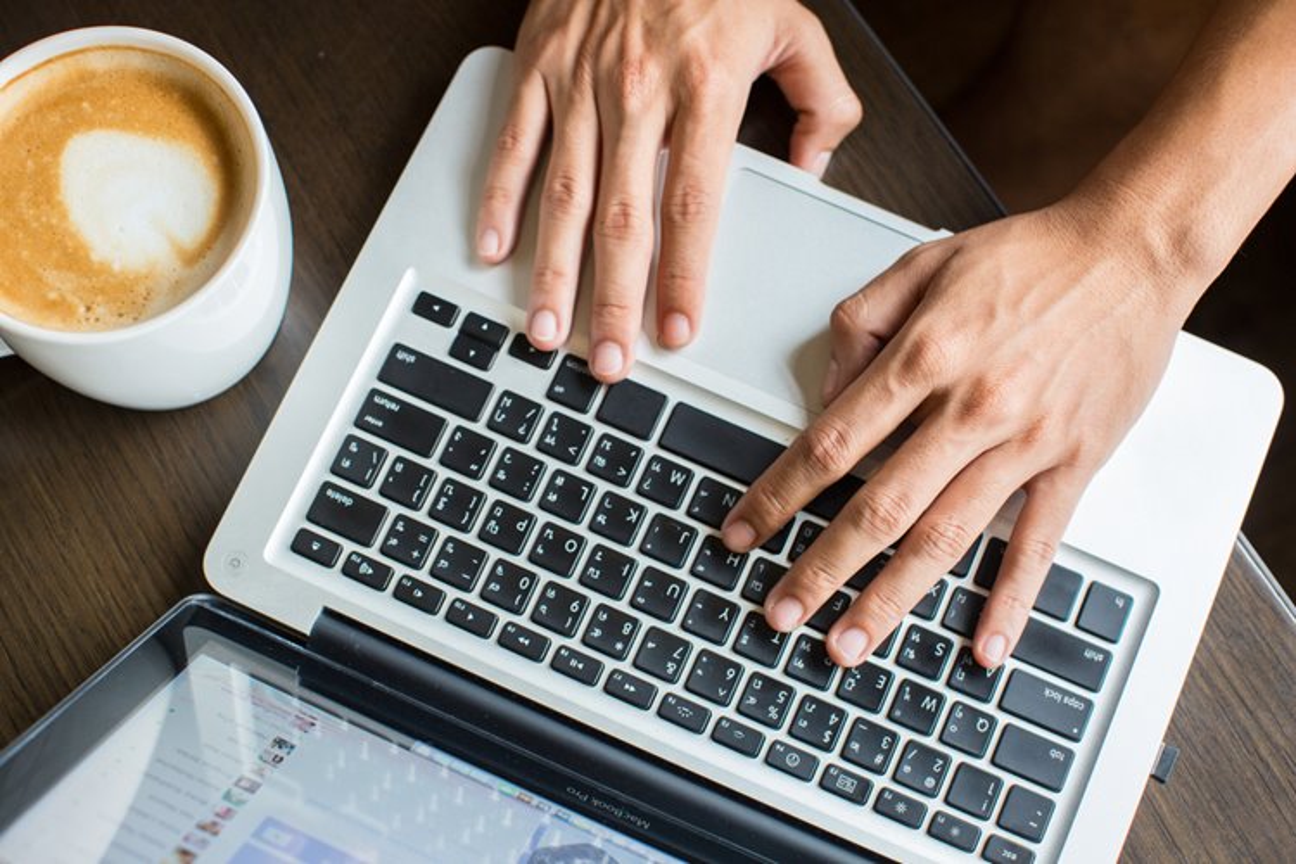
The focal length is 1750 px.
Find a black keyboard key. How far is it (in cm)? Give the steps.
Pixel: (717, 444)
Opposite edges: (666, 424), (771, 463)
Span in pixels = √((771 − 666)² + (463 − 424)²) = 112 px
True span ≈ 4.0 cm
Depth = focal length × true span / span in pixels = 1750 × 4.0 / 112 = 62.5 cm
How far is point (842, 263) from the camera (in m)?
0.639
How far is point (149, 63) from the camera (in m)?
0.592
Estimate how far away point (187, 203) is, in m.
0.590
